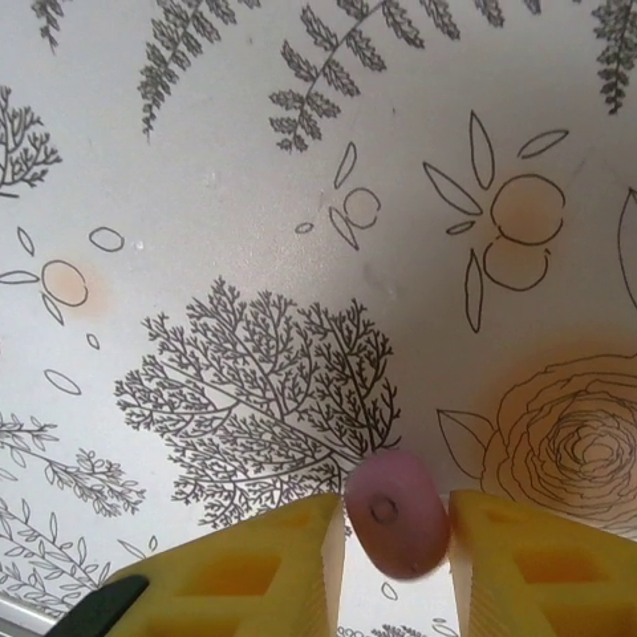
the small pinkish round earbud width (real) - 0.016 meters
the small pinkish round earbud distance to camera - 0.086 meters
